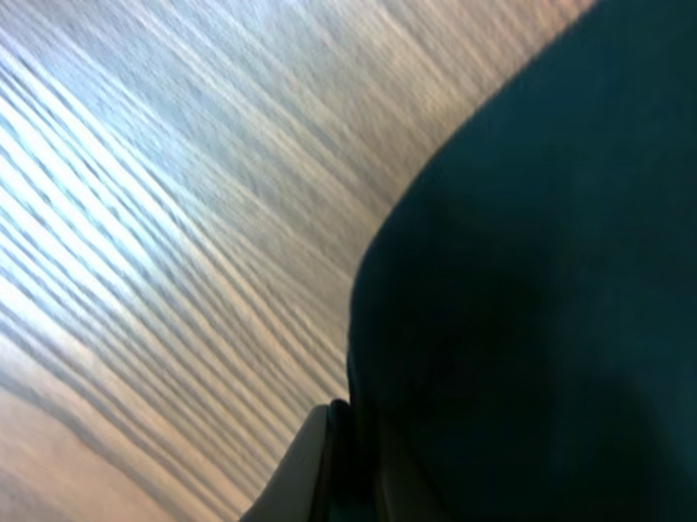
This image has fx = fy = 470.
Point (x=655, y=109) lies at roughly 14 centimeters from the camera.
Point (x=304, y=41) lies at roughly 14 centimeters from the camera.
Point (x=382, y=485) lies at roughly 6 centimeters from the camera.
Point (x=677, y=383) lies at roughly 17 centimeters from the camera.
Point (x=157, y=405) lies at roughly 19 centimeters from the camera.
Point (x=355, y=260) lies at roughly 16 centimeters from the camera.
